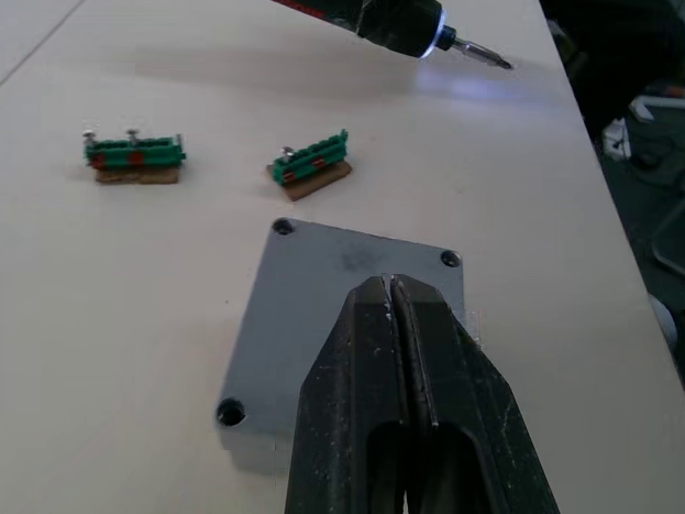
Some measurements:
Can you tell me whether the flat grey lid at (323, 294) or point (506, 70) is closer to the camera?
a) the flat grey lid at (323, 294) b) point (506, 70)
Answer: a)
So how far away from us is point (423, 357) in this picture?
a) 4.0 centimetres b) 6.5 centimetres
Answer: b)
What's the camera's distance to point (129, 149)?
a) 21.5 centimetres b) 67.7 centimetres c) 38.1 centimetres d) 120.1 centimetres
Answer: a)
